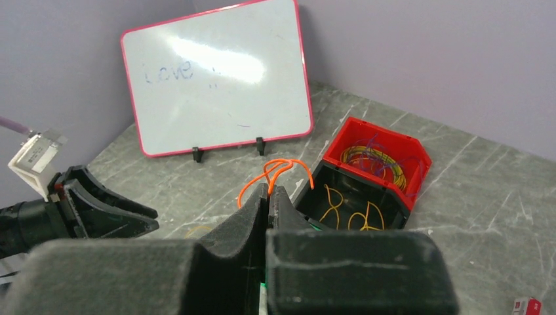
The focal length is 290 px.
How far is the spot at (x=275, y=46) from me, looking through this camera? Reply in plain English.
60.5 cm.
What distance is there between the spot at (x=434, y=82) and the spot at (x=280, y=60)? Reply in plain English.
Roughly 32.0 cm.
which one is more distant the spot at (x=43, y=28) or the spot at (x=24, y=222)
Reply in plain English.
My answer is the spot at (x=43, y=28).
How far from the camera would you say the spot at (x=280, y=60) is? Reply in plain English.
The spot at (x=280, y=60) sits about 60.7 cm away.
